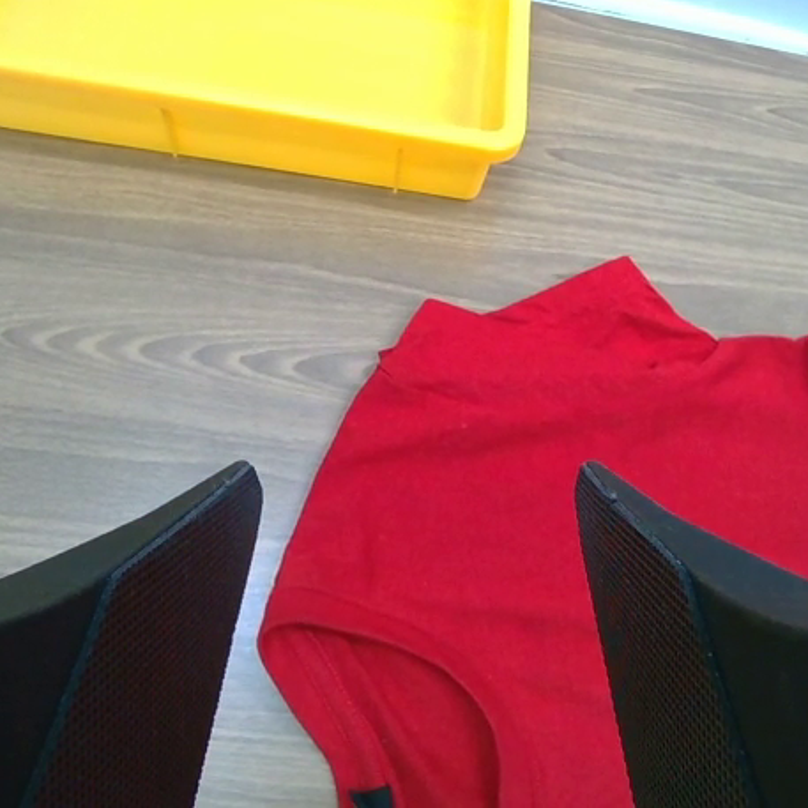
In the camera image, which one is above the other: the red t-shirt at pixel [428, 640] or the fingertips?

the fingertips

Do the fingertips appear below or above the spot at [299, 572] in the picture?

above

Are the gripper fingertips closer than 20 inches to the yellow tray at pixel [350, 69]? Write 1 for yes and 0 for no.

1

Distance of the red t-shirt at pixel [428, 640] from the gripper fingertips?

7.2 inches

